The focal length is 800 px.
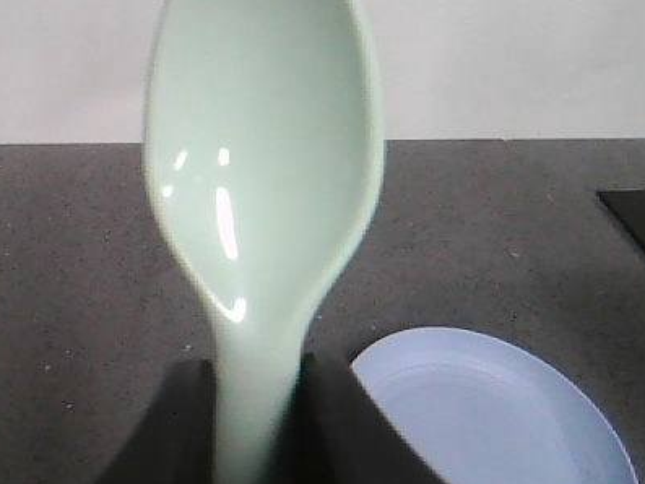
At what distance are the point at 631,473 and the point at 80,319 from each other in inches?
16.71

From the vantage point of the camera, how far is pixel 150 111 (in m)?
0.131

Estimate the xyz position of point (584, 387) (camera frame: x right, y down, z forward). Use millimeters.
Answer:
(216, 121, 697)

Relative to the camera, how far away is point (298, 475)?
0.113 meters

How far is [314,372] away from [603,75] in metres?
0.908

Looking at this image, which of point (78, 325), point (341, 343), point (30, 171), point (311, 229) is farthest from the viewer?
point (30, 171)

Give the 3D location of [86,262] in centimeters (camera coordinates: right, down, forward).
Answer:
(-20.2, 1.8, 66.9)

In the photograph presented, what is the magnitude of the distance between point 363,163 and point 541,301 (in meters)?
0.669

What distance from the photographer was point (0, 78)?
0.709 meters

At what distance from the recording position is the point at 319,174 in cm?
12.7

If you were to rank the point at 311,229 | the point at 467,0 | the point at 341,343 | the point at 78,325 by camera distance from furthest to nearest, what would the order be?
the point at 467,0 > the point at 341,343 > the point at 78,325 > the point at 311,229

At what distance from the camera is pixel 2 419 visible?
545 mm

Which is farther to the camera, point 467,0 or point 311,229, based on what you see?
point 467,0

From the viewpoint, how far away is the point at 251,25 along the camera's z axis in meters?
0.131

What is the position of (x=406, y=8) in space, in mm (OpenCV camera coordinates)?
(83, -231, 792)

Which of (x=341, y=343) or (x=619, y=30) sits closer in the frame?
(x=341, y=343)

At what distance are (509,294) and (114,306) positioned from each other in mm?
361

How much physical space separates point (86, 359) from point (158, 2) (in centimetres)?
32.5

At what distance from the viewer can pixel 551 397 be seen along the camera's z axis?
25.80 inches

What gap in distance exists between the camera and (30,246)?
0.667 m

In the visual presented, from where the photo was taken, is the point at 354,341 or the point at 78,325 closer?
the point at 78,325

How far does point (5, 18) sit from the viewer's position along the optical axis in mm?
670

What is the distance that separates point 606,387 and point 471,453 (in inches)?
6.41
